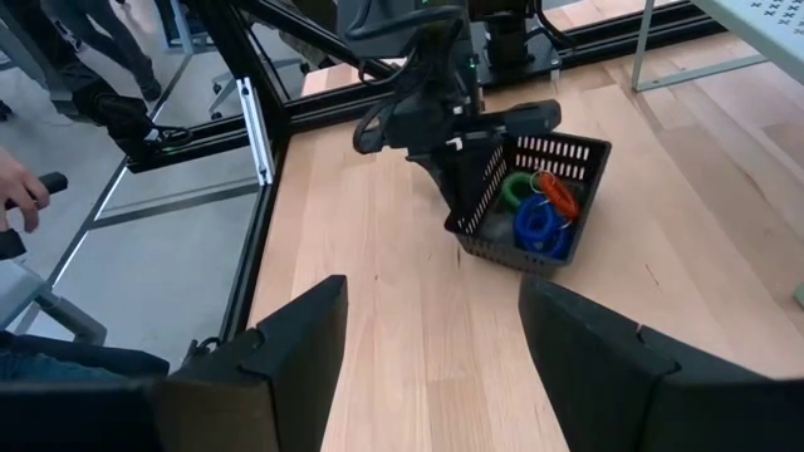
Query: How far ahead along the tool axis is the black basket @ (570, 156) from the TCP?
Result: Still 32.1 cm.
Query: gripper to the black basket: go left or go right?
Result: The answer is right.
